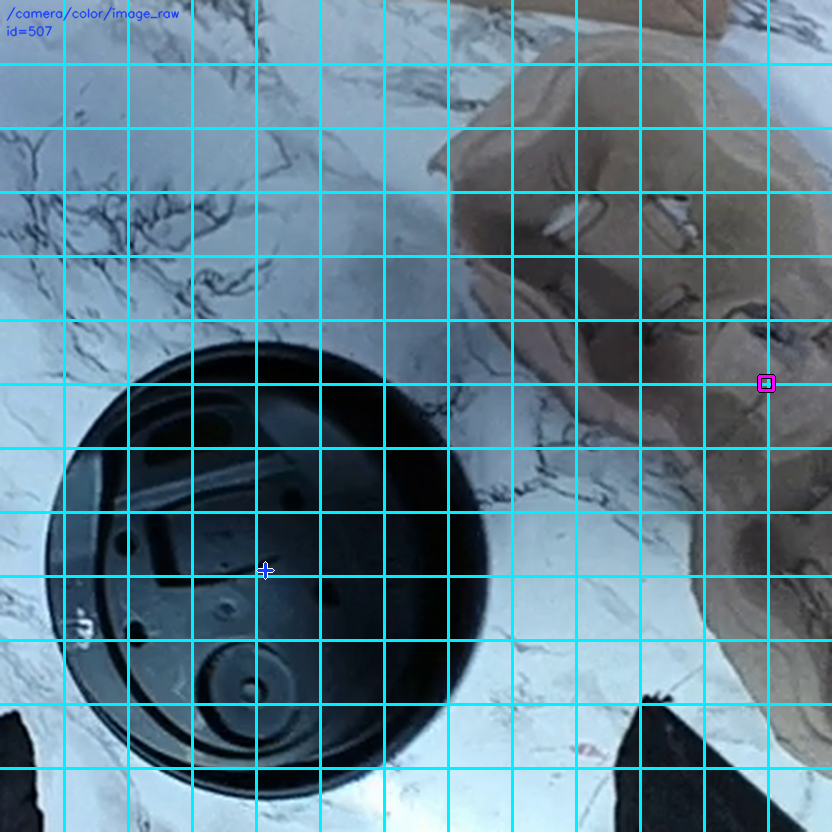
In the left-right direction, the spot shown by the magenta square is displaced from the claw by 11.1 cm right.
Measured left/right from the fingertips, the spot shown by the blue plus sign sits 1.0 cm left.
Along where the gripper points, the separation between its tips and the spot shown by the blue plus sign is 5.0 cm.
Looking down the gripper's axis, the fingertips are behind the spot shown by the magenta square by 10.7 cm.
